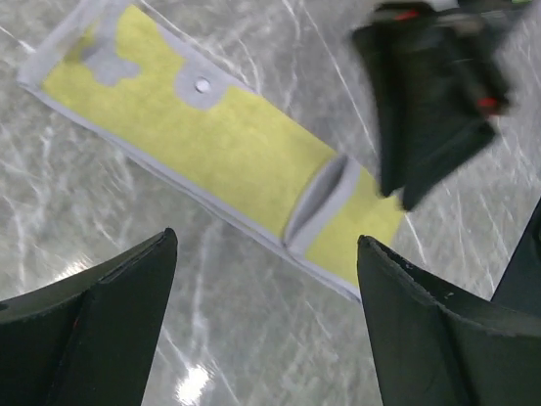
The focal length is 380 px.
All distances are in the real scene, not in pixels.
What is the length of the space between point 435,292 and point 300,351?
11.82 inches

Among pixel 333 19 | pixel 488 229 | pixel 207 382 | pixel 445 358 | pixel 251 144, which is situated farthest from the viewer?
pixel 488 229

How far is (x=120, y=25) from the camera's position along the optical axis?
0.35 m

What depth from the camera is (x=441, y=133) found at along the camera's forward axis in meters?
0.24

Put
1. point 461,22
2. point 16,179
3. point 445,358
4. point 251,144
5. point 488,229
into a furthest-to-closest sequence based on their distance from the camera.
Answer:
point 488,229
point 251,144
point 16,179
point 461,22
point 445,358

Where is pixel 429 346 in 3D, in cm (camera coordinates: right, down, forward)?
(3.2, 2.9, 7.7)

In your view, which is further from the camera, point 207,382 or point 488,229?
point 488,229

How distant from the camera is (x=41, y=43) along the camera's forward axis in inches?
12.93

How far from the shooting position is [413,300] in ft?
0.28

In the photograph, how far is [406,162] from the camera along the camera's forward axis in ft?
0.83

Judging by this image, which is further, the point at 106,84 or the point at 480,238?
the point at 480,238

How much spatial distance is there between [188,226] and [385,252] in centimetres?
25.1

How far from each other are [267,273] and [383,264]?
25.9 cm

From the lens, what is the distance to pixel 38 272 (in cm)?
30.0

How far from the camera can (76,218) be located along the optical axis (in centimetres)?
31.6

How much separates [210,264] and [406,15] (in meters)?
0.25

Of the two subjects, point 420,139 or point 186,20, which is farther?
point 186,20

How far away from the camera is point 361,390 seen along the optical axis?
1.245ft

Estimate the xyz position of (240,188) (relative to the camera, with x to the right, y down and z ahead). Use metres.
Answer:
(-0.028, -0.014, 0.363)

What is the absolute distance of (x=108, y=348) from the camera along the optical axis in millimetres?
95

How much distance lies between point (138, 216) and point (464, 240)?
1.234 feet

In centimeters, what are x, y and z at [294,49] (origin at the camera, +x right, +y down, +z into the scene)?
(2.7, -17.1, 42.1)

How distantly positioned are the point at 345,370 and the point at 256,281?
0.420 ft
